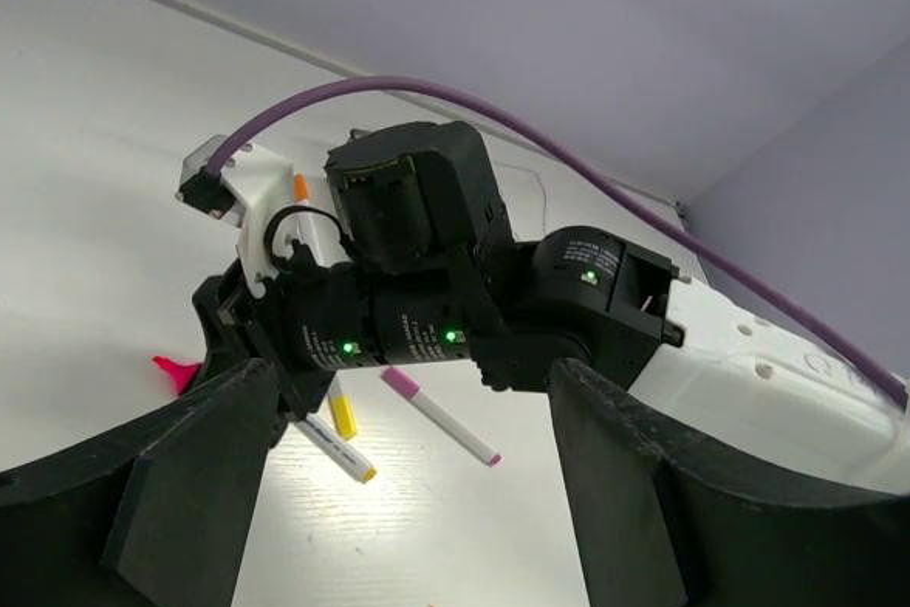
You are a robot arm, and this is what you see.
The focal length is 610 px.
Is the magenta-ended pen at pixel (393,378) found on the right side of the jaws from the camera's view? no
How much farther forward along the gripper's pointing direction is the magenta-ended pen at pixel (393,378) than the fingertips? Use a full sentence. Only counting the approach direction, the magenta-ended pen at pixel (393,378) is forward of the fingertip plane by 18.4 centimetres.
